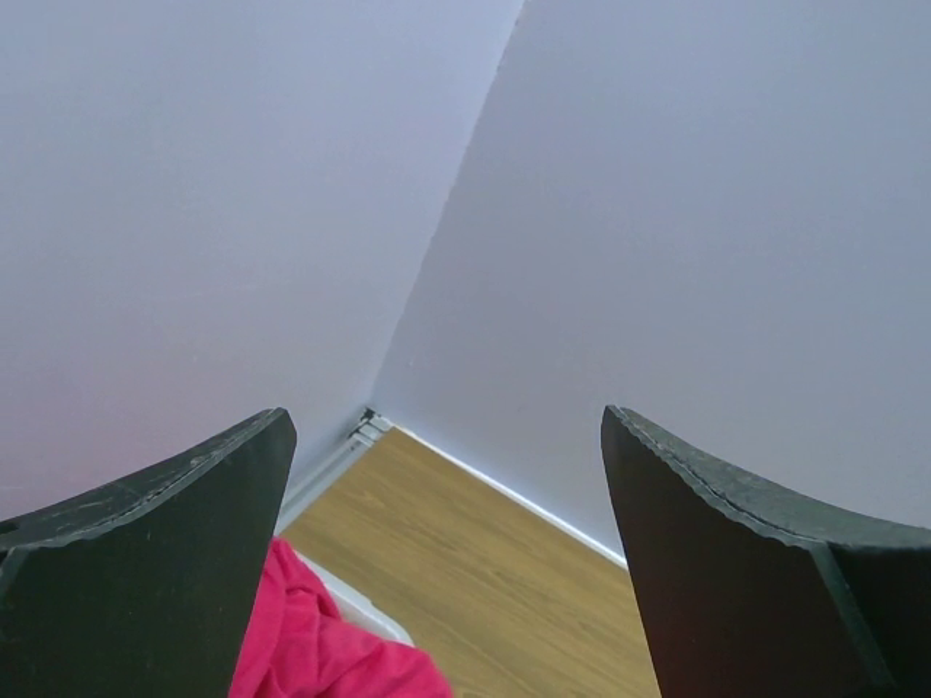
1. Looking at this photo, what's the depth of the cloth at (301, 653)?
It's roughly 37.8 centimetres from the lens.
2. Does the cloth at (301, 653) appear on the right-hand side relative to the gripper?
No
